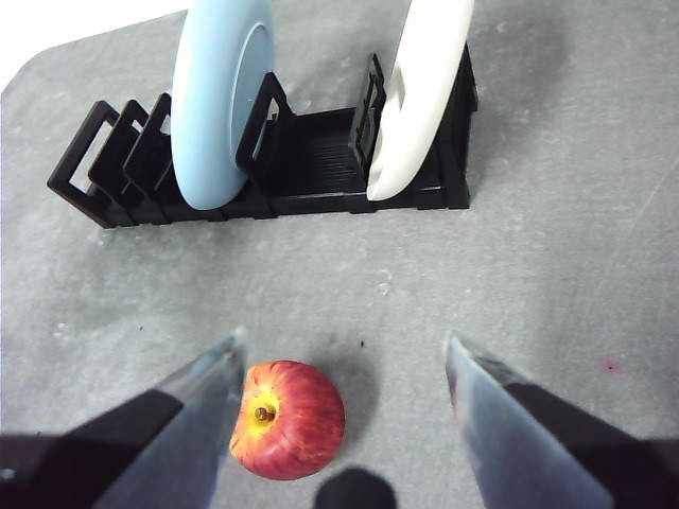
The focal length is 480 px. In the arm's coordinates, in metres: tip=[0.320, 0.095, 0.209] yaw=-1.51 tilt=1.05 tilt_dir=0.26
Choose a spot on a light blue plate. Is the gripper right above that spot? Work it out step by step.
Light blue plate: pixel (225, 55)
Where the gripper would land: (453, 488)
Error right in the image ~ -0.096 m
Error up in the image ~ 0.235 m
Image right, in the arm's axes = (cos(yaw), sin(yaw)) = (cos(-1.51), sin(-1.51)) = (0.061, -0.998)
Image up, in the arm's axes = (-sin(yaw), cos(yaw)) = (0.998, 0.061)
Move = error right * image right + error up * image up = -0.096 * (0.061, -0.998) + 0.235 * (0.998, 0.061) = (0.229, 0.110) m
Goal = tip + move = (0.320, 0.095) + (0.229, 0.110) = (0.549, 0.205) m
Length of the move = sqrt(0.229**2 + 0.110**2) = 0.254 m
Lined up (within 0.02 m)? 0.254 >= 0.02, so no
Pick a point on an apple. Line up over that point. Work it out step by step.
Apple: pixel (289, 432)
Where the gripper would land: (453, 488)
Error right in the image ~ -0.079 m
Error up in the image ~ 0.021 m
Image right, in the arm's axes = (cos(yaw), sin(yaw)) = (cos(-1.51), sin(-1.51)) = (0.061, -0.998)
Image up, in the arm's axes = (-sin(yaw), cos(yaw)) = (0.998, 0.061)
Move = error right * image right + error up * image up = -0.079 * (0.061, -0.998) + 0.021 * (0.998, 0.061) = (0.016, 0.080) m
Goal = tip + move = (0.320, 0.095) + (0.016, 0.080) = (0.336, 0.175) m
Length of the move = sqrt(0.016**2 + 0.080**2) = 0.082 m
Already lined up (within 0.02 m)? 0.082 >= 0.02, so no
